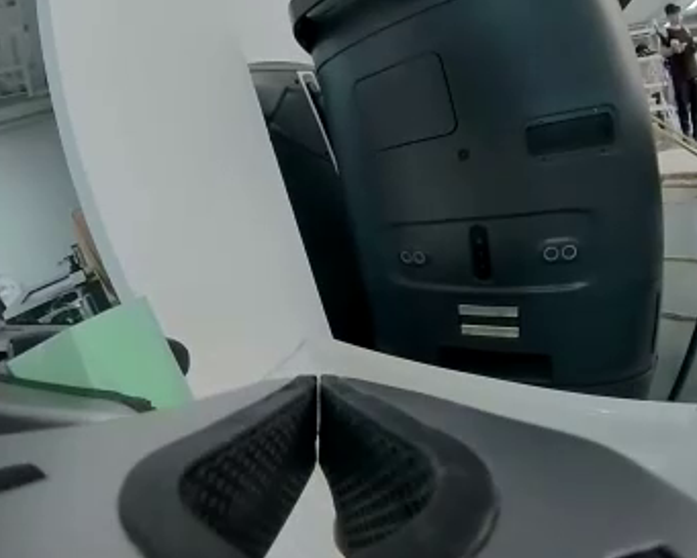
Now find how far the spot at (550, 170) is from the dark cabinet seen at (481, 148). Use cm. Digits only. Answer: 9.7
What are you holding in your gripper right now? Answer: Nothing
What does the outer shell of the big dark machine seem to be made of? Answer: Painted metal or hard plastic
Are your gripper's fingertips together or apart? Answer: The fingertips are together, touching each other.
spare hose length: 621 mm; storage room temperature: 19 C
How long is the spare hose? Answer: The spare hose is 621 mm long.
